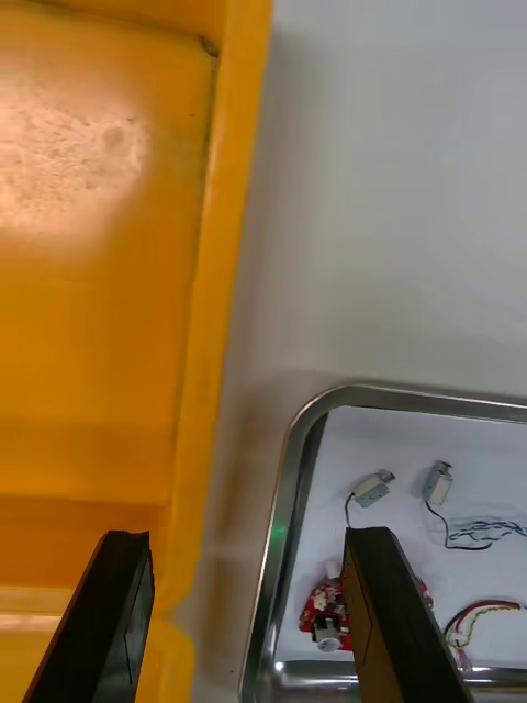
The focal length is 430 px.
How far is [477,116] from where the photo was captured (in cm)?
23.7

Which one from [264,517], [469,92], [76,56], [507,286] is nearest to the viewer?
[76,56]

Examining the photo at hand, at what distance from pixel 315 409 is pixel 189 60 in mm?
193

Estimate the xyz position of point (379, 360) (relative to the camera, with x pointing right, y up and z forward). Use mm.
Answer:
(78, -12, 267)

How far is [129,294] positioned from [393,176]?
163 mm

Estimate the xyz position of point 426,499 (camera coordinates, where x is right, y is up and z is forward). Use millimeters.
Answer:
(118, -108, 292)

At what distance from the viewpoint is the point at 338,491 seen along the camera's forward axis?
0.284m

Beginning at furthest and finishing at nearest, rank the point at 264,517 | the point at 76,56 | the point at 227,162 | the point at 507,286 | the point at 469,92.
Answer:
the point at 264,517
the point at 507,286
the point at 469,92
the point at 76,56
the point at 227,162

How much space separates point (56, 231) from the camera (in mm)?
231

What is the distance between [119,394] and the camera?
25.6 centimetres

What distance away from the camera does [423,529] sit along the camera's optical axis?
298 mm

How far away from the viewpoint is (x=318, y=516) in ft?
0.943

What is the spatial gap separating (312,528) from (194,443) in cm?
14.0

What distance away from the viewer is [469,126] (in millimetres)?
238

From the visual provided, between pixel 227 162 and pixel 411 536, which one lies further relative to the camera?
pixel 411 536

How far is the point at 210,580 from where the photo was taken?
0.972 feet

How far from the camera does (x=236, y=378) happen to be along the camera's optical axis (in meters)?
0.262

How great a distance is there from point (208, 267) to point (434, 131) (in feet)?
0.520

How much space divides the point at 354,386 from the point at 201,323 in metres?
0.101

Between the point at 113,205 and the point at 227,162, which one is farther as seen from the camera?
the point at 113,205

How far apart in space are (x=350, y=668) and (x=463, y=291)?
290mm

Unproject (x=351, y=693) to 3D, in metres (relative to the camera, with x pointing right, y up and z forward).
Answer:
(0.073, -0.261, 0.316)

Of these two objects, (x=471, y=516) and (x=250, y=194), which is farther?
(x=471, y=516)
